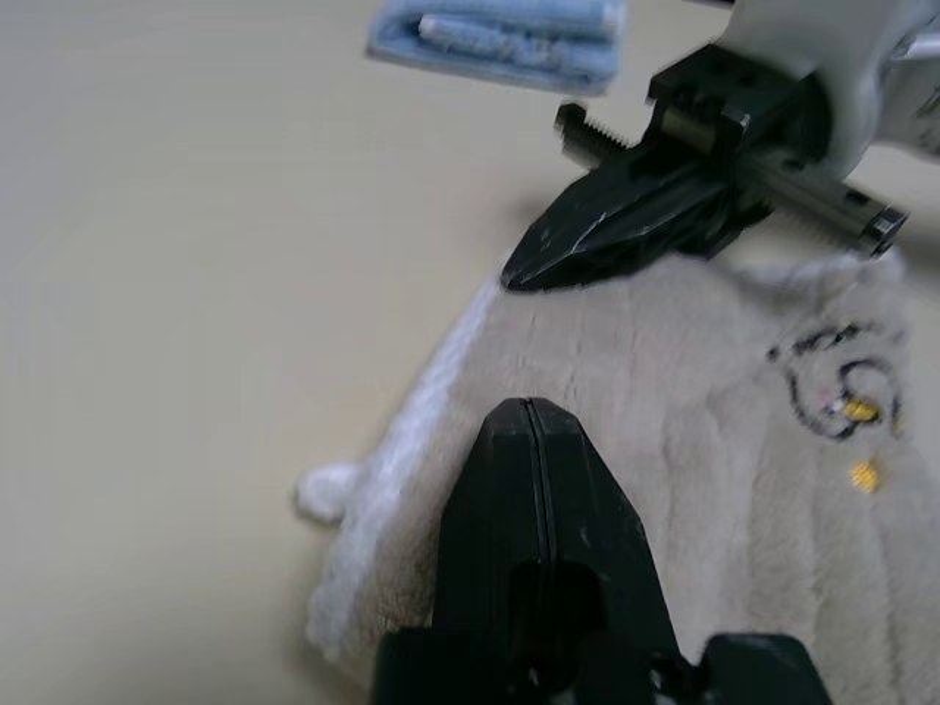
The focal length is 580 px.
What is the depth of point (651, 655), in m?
0.065
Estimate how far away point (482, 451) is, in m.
0.103
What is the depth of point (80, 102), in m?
0.317
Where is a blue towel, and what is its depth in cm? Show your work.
Position in the image: (552, 44)
Opposite edges: (369, 47), (619, 47)
Apparent size = 619 − 369 = 250 px
True size ≈ 16.8 cm
Distance = focal length × true size / apparent size = 580 × 16.8 / 250 = 39.0 cm
